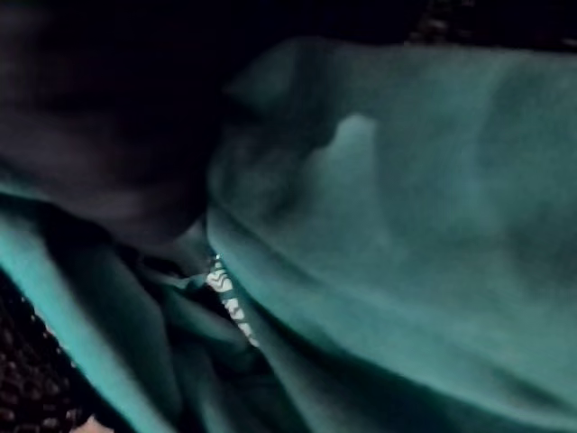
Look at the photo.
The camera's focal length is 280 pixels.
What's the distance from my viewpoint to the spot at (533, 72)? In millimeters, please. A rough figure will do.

55 millimeters

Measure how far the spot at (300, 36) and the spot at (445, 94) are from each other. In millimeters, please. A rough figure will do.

42 millimeters

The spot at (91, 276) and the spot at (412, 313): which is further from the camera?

the spot at (91, 276)

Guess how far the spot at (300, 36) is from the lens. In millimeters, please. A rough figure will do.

78 millimeters

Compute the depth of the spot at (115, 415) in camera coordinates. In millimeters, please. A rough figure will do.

105 millimeters

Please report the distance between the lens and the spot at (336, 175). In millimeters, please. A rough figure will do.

71 millimeters

